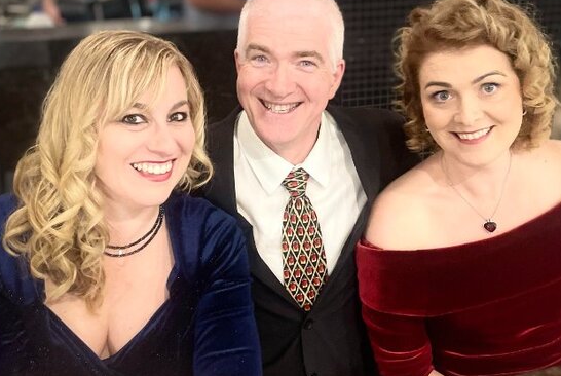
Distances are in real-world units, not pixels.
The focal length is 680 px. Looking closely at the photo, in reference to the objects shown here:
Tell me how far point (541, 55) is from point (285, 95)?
1.74 ft

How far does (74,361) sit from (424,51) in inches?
33.6

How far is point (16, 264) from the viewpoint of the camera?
112cm

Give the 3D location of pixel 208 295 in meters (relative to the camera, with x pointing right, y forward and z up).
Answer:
(-0.13, 1.23, -0.19)

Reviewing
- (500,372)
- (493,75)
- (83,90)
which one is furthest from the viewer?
(500,372)

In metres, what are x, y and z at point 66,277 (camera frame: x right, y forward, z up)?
(-0.34, 1.11, -0.14)

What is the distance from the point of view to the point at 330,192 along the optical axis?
4.71 feet

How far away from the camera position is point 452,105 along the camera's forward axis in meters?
1.31

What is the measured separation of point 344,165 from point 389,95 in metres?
0.32

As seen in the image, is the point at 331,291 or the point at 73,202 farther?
the point at 331,291

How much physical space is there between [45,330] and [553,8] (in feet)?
7.07

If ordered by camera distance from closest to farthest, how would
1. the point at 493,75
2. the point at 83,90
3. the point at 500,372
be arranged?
the point at 83,90 → the point at 493,75 → the point at 500,372

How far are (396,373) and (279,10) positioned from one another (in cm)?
80

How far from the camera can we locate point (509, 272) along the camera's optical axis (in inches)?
57.1

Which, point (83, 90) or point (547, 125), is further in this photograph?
point (547, 125)

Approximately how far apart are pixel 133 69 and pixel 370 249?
0.62 meters

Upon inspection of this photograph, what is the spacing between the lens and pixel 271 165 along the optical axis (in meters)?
1.38

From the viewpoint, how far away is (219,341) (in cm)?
121

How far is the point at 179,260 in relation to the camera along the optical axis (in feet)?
3.95

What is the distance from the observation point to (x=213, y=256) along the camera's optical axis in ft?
4.05

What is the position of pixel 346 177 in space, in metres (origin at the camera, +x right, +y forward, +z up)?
(0.14, 1.47, 0.02)

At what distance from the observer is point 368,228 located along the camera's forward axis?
1438 millimetres
